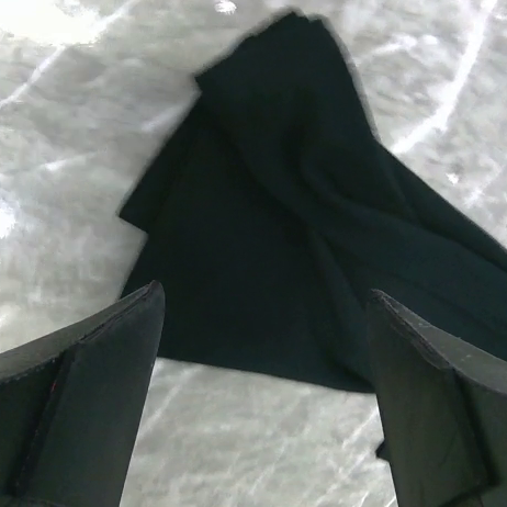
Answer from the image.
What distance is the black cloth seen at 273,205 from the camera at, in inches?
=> 9.2 inches
